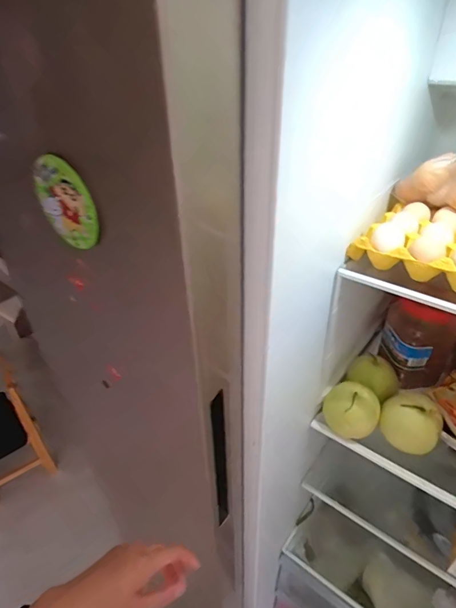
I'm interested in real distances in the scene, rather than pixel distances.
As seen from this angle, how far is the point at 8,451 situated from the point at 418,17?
1.768m

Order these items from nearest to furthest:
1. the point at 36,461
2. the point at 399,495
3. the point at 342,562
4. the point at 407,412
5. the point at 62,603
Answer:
1. the point at 62,603
2. the point at 407,412
3. the point at 399,495
4. the point at 342,562
5. the point at 36,461

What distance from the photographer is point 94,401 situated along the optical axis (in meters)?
2.067

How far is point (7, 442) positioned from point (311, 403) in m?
1.374

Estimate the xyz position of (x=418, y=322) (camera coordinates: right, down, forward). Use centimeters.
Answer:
(35.1, 3.3, 70.3)

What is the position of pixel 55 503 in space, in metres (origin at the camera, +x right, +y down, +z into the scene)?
(-0.829, 0.957, 1.824)

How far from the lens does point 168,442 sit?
2038 mm

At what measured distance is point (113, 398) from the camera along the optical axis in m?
2.048

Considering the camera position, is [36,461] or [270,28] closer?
[270,28]

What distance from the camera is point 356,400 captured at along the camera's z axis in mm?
617

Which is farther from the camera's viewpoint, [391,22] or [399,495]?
[399,495]

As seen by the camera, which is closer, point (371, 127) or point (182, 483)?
point (371, 127)

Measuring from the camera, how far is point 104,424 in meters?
2.065

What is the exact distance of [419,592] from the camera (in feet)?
3.035

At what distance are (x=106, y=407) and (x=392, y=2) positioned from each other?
2043 millimetres

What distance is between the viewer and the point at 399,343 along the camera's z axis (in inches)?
27.93

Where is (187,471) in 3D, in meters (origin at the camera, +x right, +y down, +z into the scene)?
(-0.212, 0.879, 2.000)

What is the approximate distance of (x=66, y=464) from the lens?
6.586 ft

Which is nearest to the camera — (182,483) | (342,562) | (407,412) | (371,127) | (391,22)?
(391,22)

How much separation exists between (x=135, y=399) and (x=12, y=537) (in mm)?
791

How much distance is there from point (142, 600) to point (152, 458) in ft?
5.605

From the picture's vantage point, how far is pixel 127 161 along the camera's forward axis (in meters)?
0.330

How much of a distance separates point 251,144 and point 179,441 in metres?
1.954
